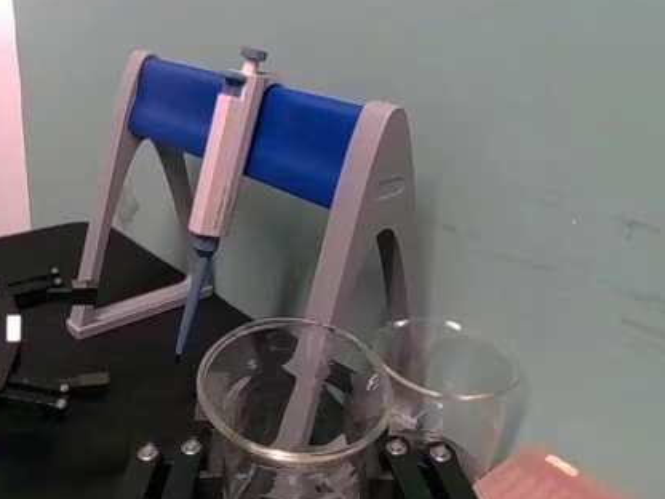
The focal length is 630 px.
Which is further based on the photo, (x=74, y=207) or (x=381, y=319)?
(x=74, y=207)

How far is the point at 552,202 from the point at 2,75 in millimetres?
922

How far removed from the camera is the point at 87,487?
436 millimetres

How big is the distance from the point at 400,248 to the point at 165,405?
0.245m

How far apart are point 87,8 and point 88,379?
0.601 m

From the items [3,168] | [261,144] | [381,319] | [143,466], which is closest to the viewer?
[143,466]

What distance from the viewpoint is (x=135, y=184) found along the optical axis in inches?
31.45

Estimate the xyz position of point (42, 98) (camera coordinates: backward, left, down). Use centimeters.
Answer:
(-94.8, 46.4, -24.1)

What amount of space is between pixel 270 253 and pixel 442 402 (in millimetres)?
287

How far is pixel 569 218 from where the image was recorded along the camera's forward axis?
416 mm

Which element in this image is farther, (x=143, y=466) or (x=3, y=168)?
(x=3, y=168)

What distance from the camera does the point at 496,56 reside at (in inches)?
16.55

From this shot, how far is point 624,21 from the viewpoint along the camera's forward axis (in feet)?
1.194

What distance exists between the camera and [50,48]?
888 millimetres

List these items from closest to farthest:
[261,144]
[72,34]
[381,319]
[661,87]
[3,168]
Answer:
[661,87] < [261,144] < [381,319] < [72,34] < [3,168]

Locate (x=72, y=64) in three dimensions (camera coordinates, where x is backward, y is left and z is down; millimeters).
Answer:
(-850, 372, -264)

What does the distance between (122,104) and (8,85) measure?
0.580 meters

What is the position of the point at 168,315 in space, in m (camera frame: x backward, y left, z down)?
(-0.658, 0.174, 0.070)

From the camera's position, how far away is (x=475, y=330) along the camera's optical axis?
1.517 feet

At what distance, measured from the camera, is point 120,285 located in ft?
2.340

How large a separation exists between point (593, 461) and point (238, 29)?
1.508 ft

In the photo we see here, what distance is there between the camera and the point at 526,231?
439mm

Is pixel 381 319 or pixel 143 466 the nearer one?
pixel 143 466
